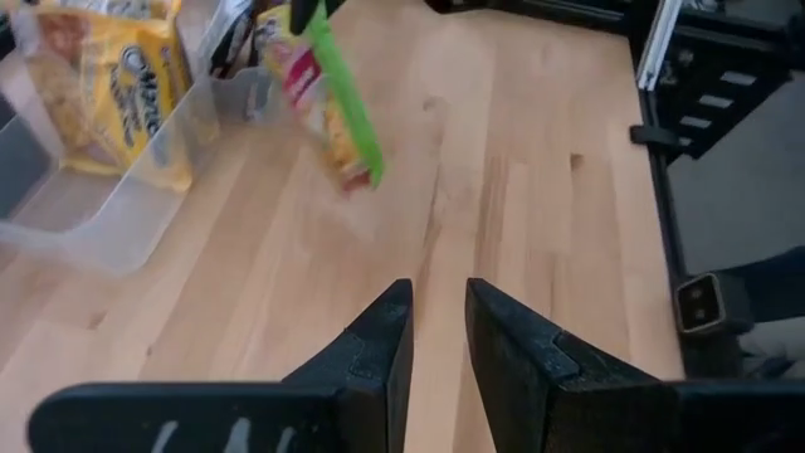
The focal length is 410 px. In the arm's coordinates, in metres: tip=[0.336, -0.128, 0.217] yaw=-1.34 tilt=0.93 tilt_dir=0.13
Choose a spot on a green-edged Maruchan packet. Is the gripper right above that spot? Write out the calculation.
Green-edged Maruchan packet: at (303, 61)
Where the gripper would land: (380, 420)
Gap right in the picture ~ -0.059 m
Gap up in the picture ~ 0.144 m
Picture right, in the arm's axes = (cos(yaw), sin(yaw)) = (cos(-1.34), sin(-1.34)) = (0.229, -0.973)
Picture up, in the arm's axes = (-sin(yaw), cos(yaw)) = (0.973, 0.229)
Move = gap right * picture right + gap up * picture up = -0.059 * (0.229, -0.973) + 0.144 * (0.973, 0.229) = (0.127, 0.090) m
Target = tip + move = (0.336, -0.128) + (0.127, 0.090) = (0.463, -0.038) m
Distance to move = sqrt(0.127**2 + 0.090**2) = 0.156 m
Lined up (within 0.02 m)? 0.156 >= 0.02, so no
